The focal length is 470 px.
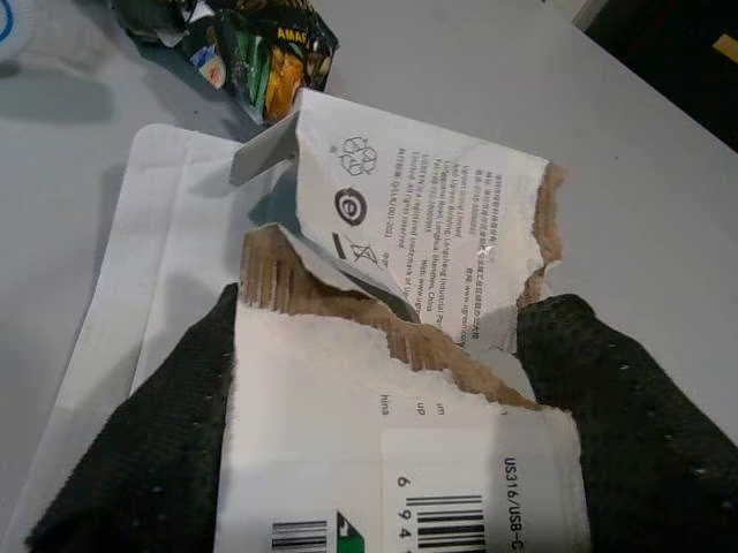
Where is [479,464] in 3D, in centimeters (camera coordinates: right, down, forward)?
(1.7, 2.9, 7.0)

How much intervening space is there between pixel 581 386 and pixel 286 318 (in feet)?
0.164

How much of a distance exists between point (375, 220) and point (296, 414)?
1.78 inches

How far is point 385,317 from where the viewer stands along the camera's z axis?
0.083 meters

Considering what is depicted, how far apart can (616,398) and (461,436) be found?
0.93 inches

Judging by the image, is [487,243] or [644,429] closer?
[644,429]

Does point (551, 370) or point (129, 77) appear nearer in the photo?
point (551, 370)

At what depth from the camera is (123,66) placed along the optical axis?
16.1 cm

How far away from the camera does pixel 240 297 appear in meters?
0.080

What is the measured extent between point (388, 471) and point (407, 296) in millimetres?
39

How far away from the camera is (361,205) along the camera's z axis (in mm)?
99

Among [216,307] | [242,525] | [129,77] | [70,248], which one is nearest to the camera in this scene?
[242,525]

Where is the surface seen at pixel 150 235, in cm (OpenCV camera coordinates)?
(-5.8, -0.9, 12.5)

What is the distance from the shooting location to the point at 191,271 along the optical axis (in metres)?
0.123

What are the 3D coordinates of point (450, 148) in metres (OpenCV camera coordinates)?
(0.020, -0.029, 0.110)

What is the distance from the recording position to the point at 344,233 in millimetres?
95

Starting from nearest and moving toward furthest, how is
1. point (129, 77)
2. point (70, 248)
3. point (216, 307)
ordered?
point (216, 307)
point (70, 248)
point (129, 77)

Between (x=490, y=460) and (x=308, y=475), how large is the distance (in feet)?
0.090

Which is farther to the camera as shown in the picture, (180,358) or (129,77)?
(129,77)

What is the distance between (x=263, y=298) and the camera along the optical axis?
0.080 metres

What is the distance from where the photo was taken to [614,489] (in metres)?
0.066

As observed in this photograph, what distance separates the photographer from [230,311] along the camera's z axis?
0.272ft
